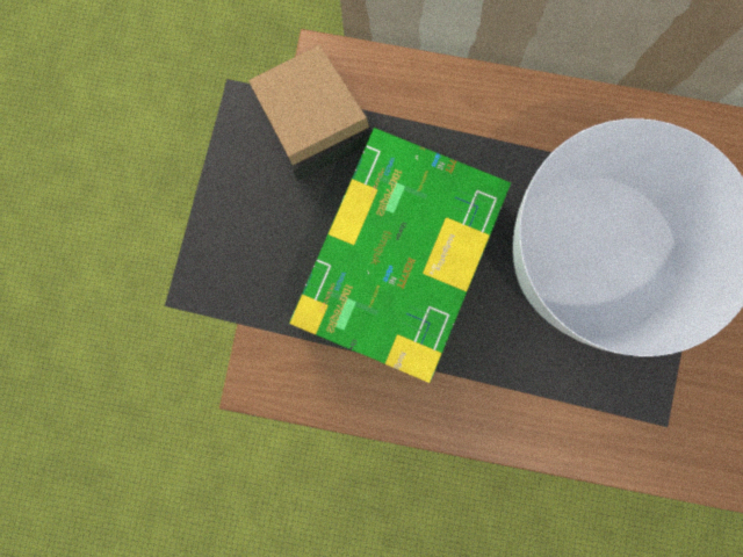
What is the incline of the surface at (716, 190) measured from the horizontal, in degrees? 83
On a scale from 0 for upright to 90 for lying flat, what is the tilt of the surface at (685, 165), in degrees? 8
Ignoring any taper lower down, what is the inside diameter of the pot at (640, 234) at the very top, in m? 0.25
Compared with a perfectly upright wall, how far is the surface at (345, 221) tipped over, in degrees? 90
